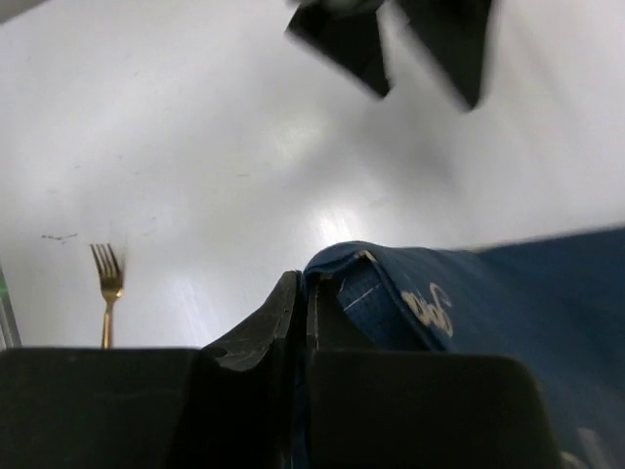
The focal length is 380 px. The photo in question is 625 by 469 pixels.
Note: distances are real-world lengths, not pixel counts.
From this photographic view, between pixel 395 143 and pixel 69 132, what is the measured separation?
343 millimetres

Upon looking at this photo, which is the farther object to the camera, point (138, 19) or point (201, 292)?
point (138, 19)

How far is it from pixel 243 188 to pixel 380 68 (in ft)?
0.555

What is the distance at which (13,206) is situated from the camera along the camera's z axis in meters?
0.404

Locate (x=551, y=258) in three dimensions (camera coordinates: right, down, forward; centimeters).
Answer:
(19.1, 2.2, 31.6)

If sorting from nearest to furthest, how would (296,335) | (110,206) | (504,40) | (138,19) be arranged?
(296,335)
(504,40)
(110,206)
(138,19)

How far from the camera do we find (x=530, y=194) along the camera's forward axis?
1.092ft

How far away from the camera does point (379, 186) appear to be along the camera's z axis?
0.353 meters

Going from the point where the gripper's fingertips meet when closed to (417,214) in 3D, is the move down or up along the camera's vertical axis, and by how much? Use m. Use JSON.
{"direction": "up", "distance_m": 0.034}

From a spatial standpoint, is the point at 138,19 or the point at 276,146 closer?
the point at 276,146

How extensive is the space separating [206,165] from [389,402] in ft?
1.237

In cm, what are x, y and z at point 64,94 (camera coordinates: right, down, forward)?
(-28.0, -15.0, 41.4)

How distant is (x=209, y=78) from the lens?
39.2 centimetres

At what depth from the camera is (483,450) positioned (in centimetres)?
2.9

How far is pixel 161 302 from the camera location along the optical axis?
0.367 meters

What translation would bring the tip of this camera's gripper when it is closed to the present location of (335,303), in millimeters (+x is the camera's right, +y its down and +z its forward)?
(10, 1, -40)

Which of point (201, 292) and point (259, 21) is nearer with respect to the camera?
point (201, 292)

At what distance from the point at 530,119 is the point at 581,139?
46 millimetres

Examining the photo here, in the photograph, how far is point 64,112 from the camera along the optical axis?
411 mm

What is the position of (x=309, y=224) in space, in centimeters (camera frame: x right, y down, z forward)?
(-1.1, -0.7, 35.7)

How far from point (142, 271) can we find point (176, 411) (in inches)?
14.99

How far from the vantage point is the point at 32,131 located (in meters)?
0.414

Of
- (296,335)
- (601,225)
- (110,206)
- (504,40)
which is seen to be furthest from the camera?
(110,206)

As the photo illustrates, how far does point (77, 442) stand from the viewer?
0.029 meters

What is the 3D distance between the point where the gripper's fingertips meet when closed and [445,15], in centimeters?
14.1

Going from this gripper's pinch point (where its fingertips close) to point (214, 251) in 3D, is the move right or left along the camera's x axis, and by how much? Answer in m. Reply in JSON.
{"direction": "left", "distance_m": 0.096}

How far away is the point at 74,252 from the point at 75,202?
0.171ft
